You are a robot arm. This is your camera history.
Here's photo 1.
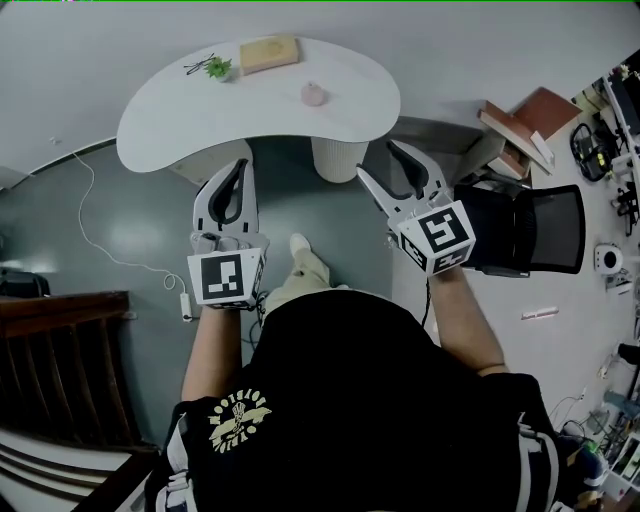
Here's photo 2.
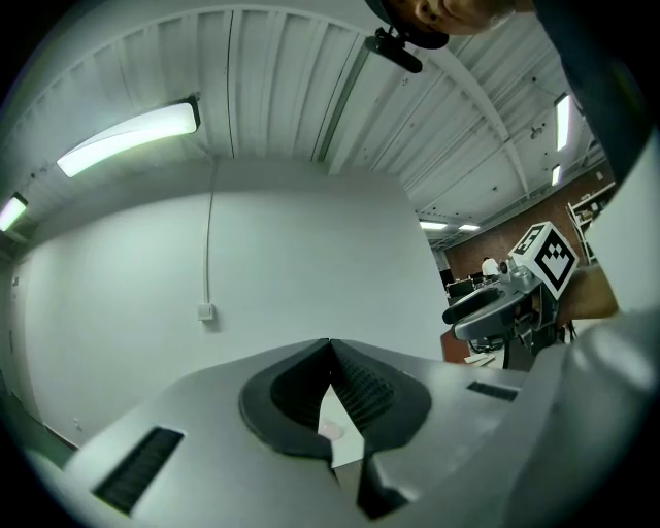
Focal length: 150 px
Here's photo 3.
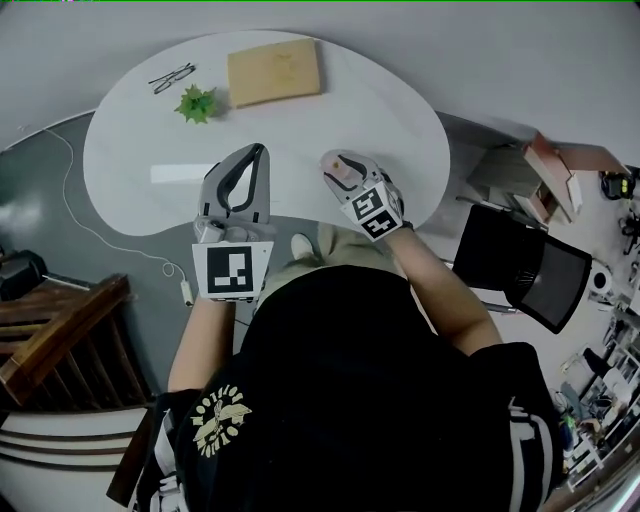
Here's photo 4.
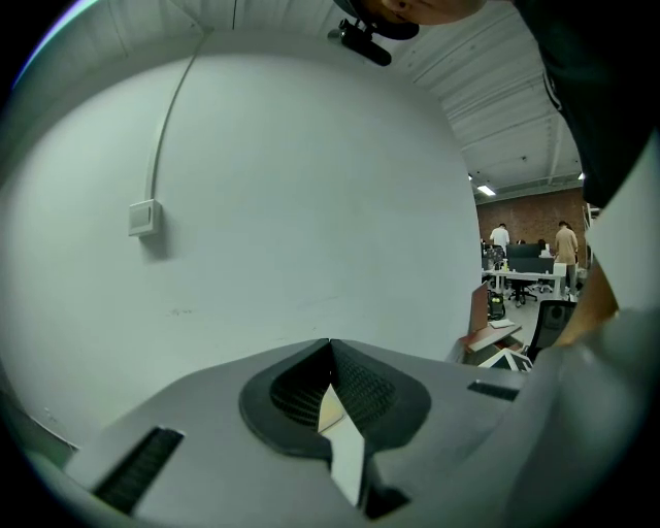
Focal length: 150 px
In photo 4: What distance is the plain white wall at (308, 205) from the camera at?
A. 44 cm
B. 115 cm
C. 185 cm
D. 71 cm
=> A.
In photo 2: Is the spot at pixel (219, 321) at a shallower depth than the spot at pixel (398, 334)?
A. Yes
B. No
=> A.
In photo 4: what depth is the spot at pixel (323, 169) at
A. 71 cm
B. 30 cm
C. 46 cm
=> C.
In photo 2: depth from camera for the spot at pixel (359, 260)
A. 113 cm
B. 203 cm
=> A.
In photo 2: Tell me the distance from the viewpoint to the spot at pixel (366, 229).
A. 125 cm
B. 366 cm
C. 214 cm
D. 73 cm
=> A.
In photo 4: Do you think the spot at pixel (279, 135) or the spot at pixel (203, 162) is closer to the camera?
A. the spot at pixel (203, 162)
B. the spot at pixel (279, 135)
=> A.
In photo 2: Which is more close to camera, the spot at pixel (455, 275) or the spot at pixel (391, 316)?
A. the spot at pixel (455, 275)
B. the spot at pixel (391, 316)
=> B.
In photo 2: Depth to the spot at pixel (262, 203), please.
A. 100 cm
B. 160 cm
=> A.
